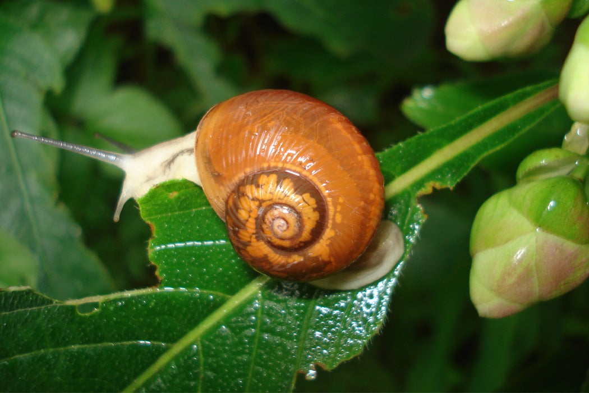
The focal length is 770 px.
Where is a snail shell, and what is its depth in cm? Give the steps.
Pixel: (290, 182)
Endpoints: (221, 103), (355, 258)
Size in the image = √((355 − 221)² + (258 − 103)²) = 205 px
Physical size ≈ 2.6 cm
Distance from the camera = focal length × physical size / size in the image = 770 × 2.6 / 205 = 9.8 cm
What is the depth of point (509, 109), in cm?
10.8
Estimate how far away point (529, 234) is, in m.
0.092
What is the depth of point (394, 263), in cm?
10.4
